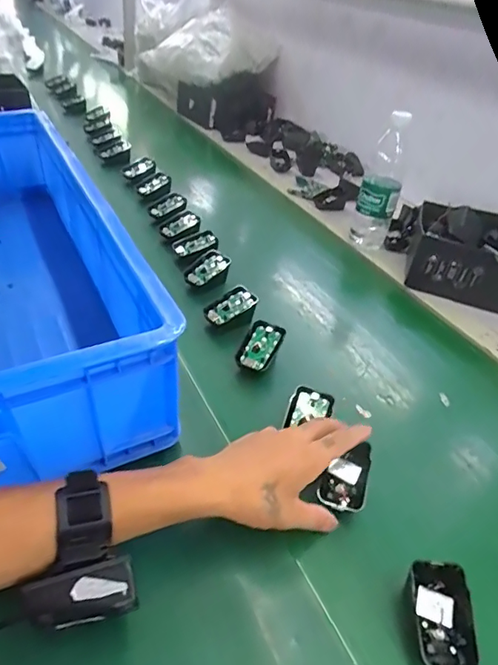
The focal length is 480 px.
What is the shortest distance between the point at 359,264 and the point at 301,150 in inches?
21.77

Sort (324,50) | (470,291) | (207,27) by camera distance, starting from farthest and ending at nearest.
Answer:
(207,27) > (324,50) > (470,291)

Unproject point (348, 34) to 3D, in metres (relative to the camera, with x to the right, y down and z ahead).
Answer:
(0.250, -0.747, 1.217)

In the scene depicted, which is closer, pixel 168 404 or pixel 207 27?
pixel 168 404

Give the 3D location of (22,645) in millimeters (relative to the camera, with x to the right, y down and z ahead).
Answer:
(-151, 208, 323)

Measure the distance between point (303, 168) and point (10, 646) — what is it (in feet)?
3.99

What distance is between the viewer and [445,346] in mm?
755

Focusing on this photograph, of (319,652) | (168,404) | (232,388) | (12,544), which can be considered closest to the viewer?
(12,544)

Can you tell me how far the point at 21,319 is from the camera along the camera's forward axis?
65.4 cm

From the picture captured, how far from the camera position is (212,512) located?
365mm

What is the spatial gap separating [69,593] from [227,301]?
0.41m

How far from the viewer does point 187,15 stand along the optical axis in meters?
1.81

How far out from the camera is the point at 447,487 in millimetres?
659

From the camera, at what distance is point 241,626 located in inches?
13.90

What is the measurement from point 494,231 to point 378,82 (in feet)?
2.23

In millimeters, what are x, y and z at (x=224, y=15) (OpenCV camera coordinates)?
(-78, -1019, 1559)

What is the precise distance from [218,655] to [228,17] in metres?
1.73

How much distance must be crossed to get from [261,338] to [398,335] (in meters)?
0.37

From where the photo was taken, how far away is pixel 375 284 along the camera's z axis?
0.93 meters

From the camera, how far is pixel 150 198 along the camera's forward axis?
0.95 meters

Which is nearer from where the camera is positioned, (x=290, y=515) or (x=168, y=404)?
(x=290, y=515)

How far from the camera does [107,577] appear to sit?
31.5 cm

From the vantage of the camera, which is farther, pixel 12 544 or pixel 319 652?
pixel 319 652
